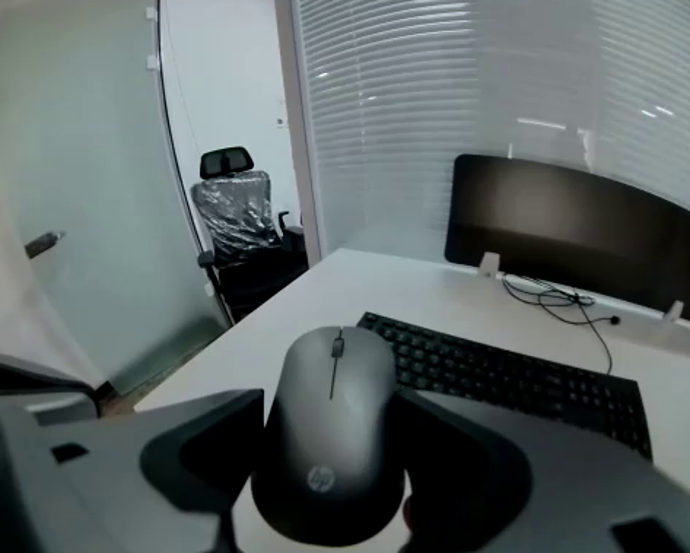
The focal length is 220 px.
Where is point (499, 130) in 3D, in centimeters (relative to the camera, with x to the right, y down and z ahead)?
(31.7, -29.7, 35.9)

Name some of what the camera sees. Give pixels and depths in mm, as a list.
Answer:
- mouse (334,403): 83 mm
- keyboard (509,372): 228 mm

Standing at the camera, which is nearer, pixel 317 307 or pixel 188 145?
pixel 317 307

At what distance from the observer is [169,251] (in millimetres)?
1074

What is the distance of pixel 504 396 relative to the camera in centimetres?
20.5

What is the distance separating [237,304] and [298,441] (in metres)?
1.145

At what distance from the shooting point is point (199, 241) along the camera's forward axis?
1.179m

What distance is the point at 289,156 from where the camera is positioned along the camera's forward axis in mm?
2080

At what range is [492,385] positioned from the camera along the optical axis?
8.62 inches

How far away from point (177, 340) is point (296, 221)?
145.5 cm

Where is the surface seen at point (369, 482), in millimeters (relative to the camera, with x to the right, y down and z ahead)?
(11, 77, 64)

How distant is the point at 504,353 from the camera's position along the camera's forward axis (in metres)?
0.253

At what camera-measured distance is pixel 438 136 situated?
42.6 centimetres

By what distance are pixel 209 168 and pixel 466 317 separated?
60.31 inches

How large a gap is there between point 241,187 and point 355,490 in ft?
5.073

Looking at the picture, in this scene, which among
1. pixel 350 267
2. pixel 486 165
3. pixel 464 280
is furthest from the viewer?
pixel 350 267

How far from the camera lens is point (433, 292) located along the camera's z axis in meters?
0.429

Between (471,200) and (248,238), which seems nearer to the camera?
(471,200)
